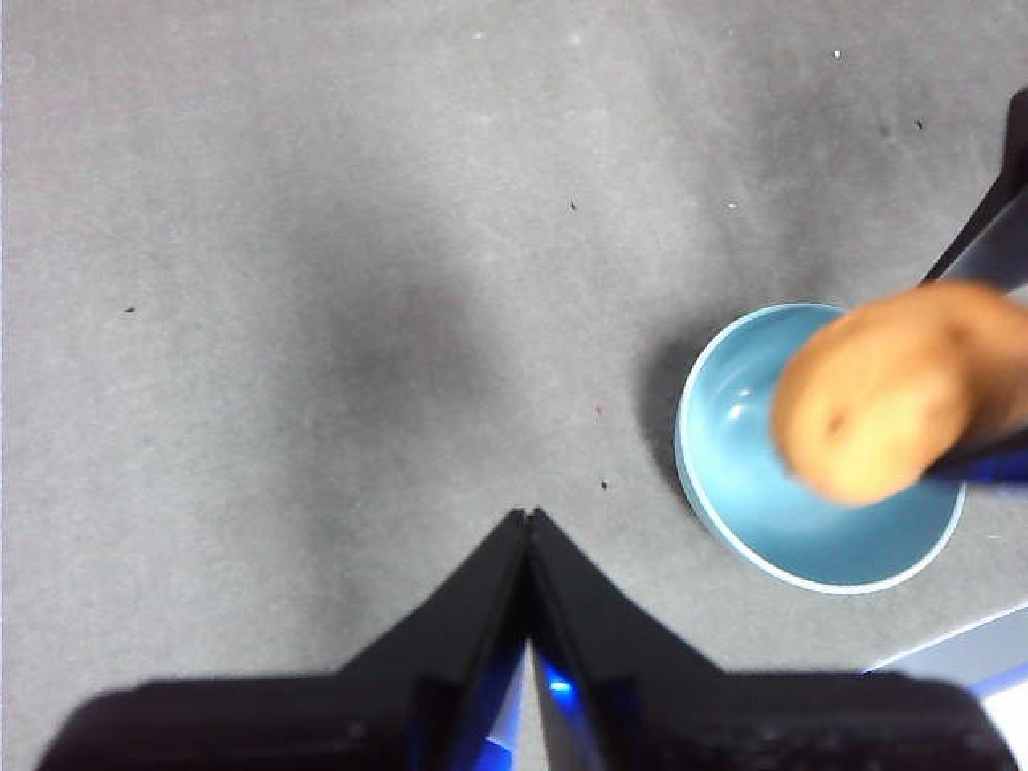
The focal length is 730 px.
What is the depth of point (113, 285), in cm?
33.9
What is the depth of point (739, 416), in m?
0.349
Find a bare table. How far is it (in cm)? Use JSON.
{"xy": [323, 289], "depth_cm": 35.0}
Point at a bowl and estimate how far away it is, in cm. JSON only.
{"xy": [739, 484], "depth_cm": 34.3}
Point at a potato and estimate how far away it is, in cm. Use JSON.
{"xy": [900, 410], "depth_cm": 20.7}
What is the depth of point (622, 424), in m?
0.348
